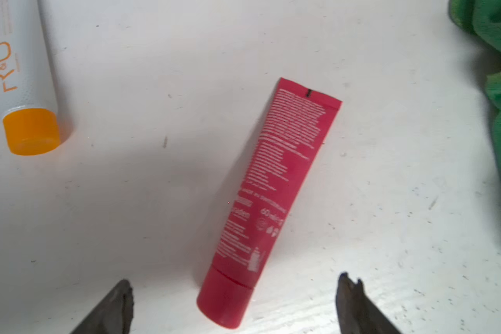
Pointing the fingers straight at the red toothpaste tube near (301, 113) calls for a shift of 4.7 cm right and 2.5 cm up.
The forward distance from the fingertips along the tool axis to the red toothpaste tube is 10.4 cm.
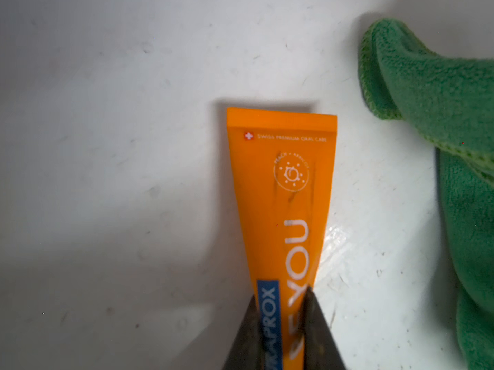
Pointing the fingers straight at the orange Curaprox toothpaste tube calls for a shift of 0.1 cm right and 5.9 cm up.
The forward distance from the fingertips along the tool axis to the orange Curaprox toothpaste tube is 1.4 cm.
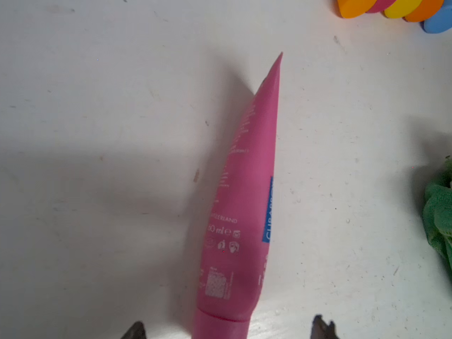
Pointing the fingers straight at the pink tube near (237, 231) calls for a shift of 0.6 cm right and 1.7 cm up.
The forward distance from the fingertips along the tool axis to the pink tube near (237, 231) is 4.0 cm.
